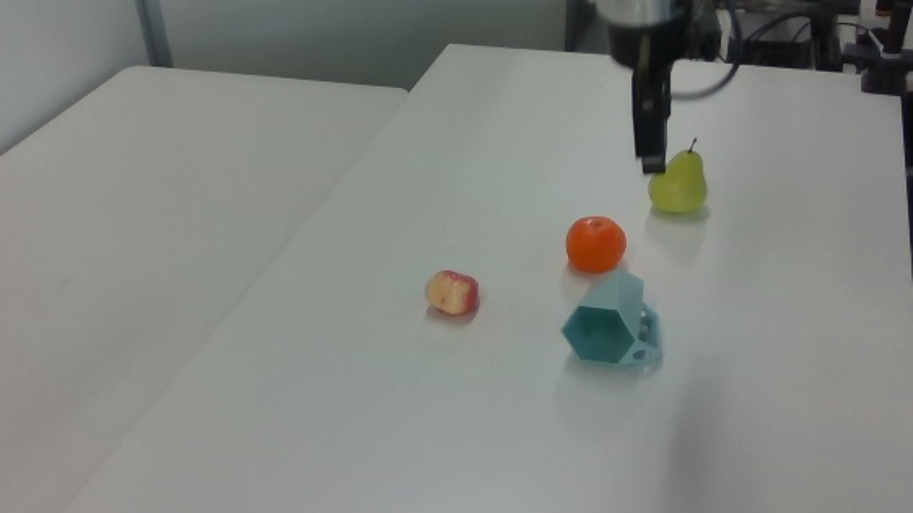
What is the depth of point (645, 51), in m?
0.873
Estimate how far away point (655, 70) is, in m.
0.888
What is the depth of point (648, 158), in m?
0.946
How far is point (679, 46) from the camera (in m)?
0.877
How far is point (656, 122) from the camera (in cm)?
89.2
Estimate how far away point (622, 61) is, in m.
0.895
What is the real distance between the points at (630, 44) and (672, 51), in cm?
3.8
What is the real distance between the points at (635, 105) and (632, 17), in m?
0.080
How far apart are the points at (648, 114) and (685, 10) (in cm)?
9.3
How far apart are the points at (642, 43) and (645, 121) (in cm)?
7.1
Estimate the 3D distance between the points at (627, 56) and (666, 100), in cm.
6.3
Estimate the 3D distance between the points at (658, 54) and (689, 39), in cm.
3.5
